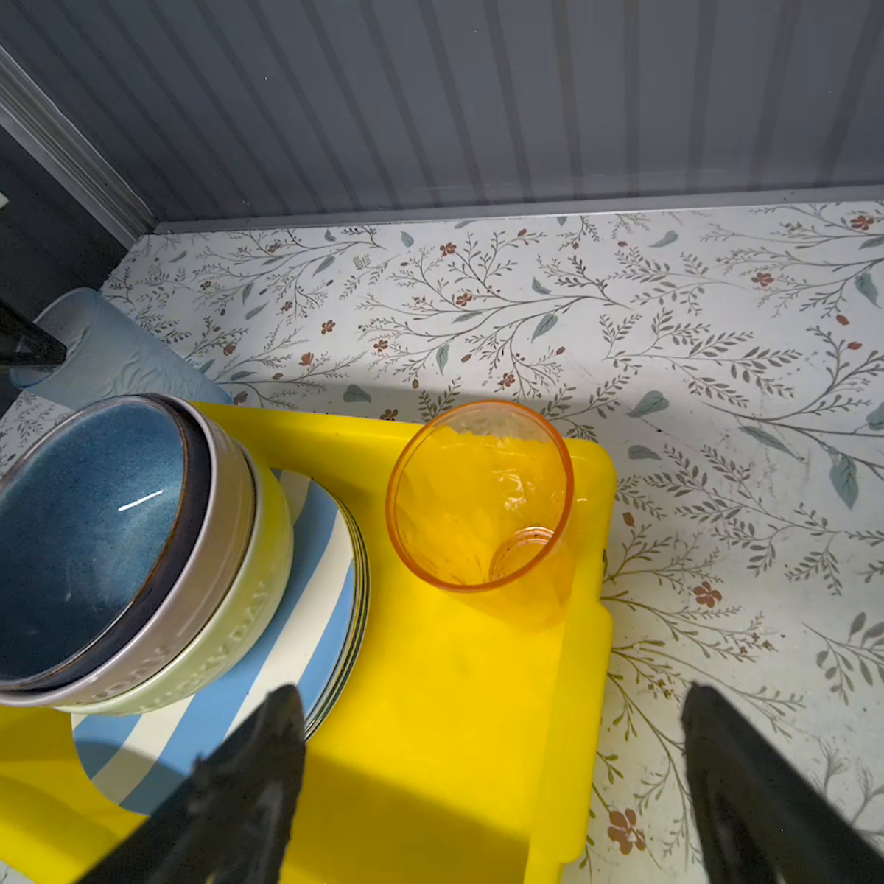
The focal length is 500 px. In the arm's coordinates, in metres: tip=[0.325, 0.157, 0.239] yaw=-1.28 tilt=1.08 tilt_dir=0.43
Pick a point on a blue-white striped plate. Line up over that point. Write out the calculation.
Blue-white striped plate: at (136, 750)
Spot straight below the gripper: (569, 752)
Offset right in the image ≈ -0.263 m
Offset up in the image ≈ 0.008 m
Image right, in the arm's axes = (cos(yaw), sin(yaw)) = (cos(-1.28), sin(-1.28)) = (0.287, -0.958)
Image up, in the arm's axes = (-sin(yaw), cos(yaw)) = (0.958, 0.287)
Move = offset right * image right + offset up * image up = -0.263 * (0.287, -0.958) + 0.008 * (0.958, 0.287) = (-0.068, 0.254) m
Goal = tip + move = (0.325, 0.157) + (-0.068, 0.254) = (0.257, 0.411) m
Distance to move = sqrt((-0.068)^2 + 0.254^2) = 0.263 m
Already lined up (within 0.02 m)? 0.263 >= 0.02, so no
